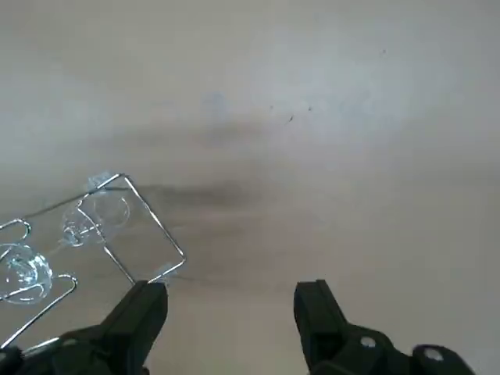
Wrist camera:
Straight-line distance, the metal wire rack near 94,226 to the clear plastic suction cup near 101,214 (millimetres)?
28
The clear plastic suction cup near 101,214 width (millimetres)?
87
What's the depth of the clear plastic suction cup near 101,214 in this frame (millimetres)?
542
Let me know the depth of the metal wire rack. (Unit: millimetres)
548
